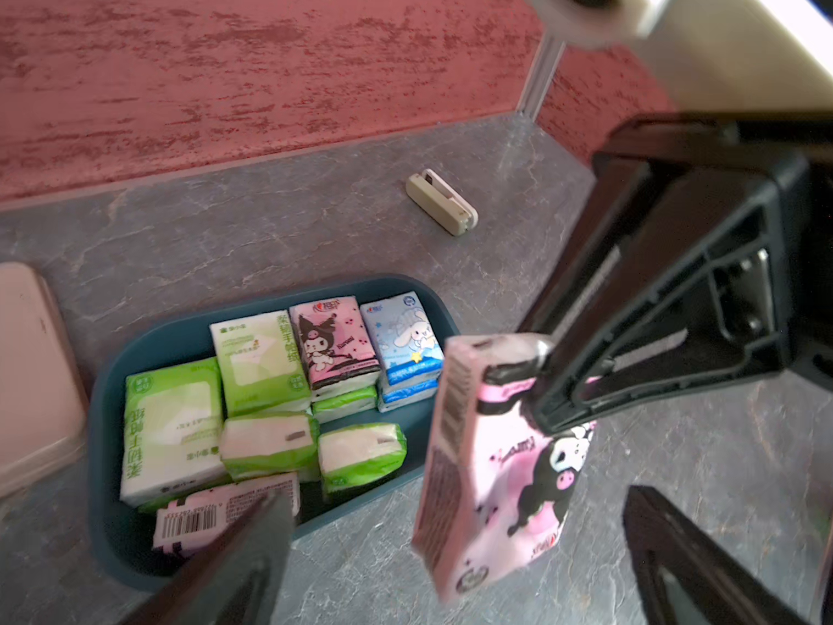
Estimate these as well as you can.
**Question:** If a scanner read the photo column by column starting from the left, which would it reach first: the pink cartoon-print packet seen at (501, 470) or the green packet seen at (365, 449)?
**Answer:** the green packet

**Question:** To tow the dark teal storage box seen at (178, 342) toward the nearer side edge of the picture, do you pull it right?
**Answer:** no

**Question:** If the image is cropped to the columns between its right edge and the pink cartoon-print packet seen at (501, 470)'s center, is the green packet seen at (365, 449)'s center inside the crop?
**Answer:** no

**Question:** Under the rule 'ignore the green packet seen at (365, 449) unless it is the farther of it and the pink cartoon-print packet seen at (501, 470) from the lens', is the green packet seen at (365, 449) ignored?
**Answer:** no

